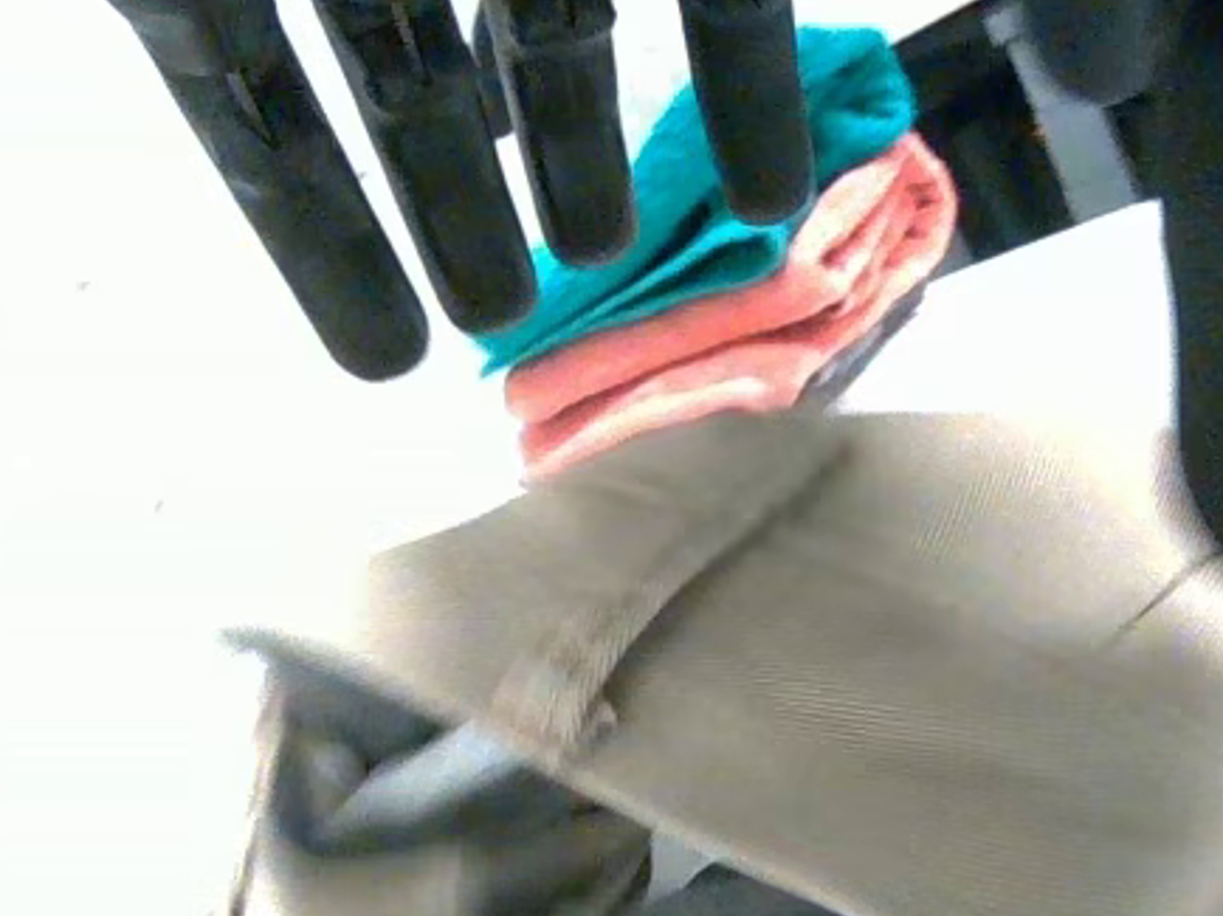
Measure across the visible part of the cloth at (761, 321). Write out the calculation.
Real size ≈ 27.0 cm
Edges: (529, 460), (957, 205)
Size in pixels = √((957 − 529)² + (460 − 205)²) = 498 px
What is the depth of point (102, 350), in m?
0.694
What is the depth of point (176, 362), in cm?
73.1
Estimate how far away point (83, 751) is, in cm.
63.0
